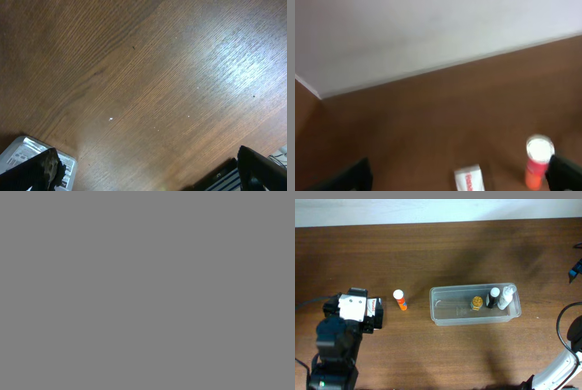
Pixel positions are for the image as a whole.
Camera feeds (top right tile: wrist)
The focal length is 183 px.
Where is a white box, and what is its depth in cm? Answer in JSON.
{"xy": [469, 185], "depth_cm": 32.5}
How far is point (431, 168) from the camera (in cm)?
39.4
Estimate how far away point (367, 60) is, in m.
0.59
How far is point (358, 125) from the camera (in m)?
0.53
